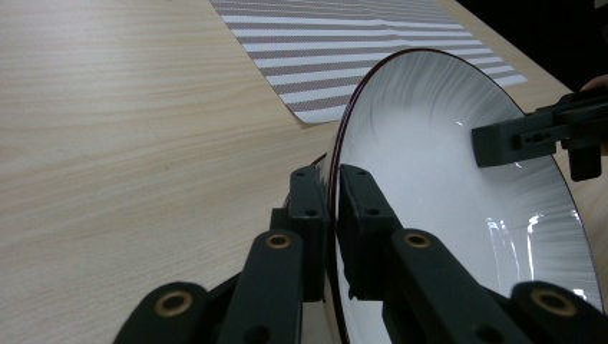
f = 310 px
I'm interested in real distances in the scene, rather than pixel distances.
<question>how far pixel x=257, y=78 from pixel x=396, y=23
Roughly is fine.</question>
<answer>They're about 28 cm apart.</answer>
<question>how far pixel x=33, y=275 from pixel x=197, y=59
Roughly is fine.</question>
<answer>They're about 18 cm apart.</answer>
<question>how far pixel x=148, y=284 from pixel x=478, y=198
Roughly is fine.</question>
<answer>They're about 18 cm apart.</answer>
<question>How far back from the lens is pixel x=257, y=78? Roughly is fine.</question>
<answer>I'd say 25 cm.</answer>
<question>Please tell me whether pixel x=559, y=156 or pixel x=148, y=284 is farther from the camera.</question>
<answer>pixel x=559, y=156</answer>
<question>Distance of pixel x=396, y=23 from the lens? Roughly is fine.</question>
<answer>About 44 cm.</answer>
